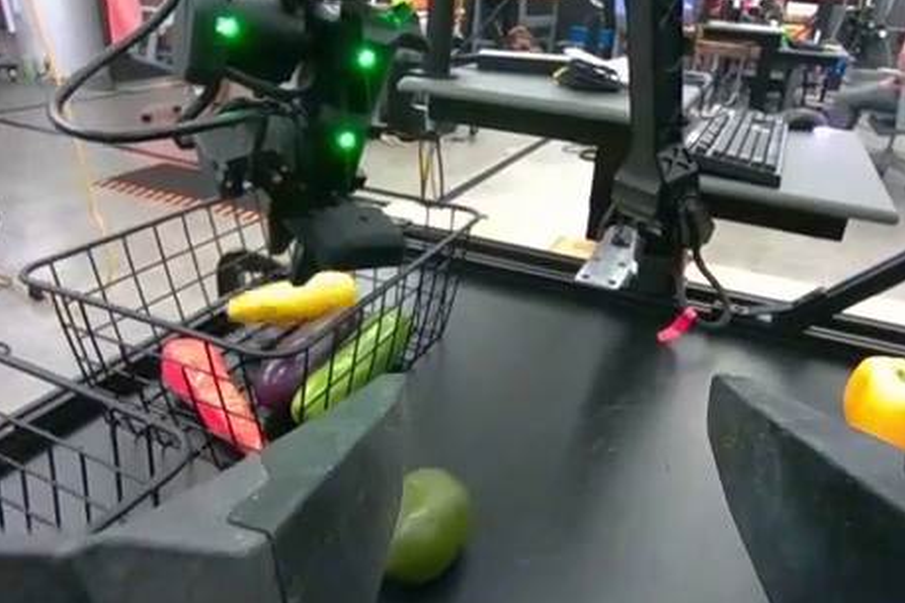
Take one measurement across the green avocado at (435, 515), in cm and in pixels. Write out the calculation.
True span ≈ 6.5 cm
Edge pixels: (420, 583), (445, 471)
Span in the image = √((445 − 420)² + (583 − 471)²) = 115 px
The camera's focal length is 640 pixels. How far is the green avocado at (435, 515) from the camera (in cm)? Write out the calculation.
Distance = focal length × true span / span in the image = 640 × 6.5 / 115 = 36.2 cm
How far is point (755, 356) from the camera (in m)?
0.62
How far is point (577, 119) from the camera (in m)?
1.04
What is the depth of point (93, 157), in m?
3.98
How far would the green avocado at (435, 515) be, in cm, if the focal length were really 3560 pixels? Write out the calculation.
Distance = focal length × true span / span in the image = 3560 × 6.5 / 115 = 201.2 cm
